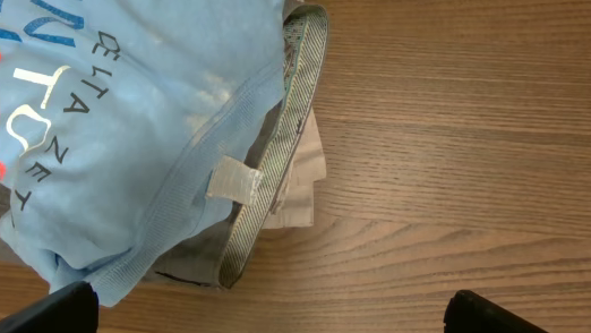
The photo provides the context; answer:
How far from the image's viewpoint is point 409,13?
34.4 centimetres

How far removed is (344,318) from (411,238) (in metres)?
0.095

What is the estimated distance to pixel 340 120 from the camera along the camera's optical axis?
0.339 m

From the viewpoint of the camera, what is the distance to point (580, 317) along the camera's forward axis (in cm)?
33.7

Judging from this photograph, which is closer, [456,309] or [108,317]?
[456,309]

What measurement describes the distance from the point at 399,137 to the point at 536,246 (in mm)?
156

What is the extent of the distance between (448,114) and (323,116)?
0.113 m

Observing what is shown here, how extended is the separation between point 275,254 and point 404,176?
0.137 meters

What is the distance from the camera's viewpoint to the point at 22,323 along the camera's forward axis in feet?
0.216

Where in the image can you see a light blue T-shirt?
[114, 103]

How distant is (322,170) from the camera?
32.2cm

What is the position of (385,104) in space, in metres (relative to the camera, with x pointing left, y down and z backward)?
(-0.081, -0.056, -0.341)

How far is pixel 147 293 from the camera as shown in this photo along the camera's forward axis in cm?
33.2

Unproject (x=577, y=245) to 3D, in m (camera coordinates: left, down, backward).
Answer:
(-0.251, 0.070, -0.339)

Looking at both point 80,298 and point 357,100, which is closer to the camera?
point 80,298

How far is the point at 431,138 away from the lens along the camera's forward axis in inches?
13.39

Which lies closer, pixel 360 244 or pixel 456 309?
pixel 456 309

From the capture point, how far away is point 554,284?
0.337 meters
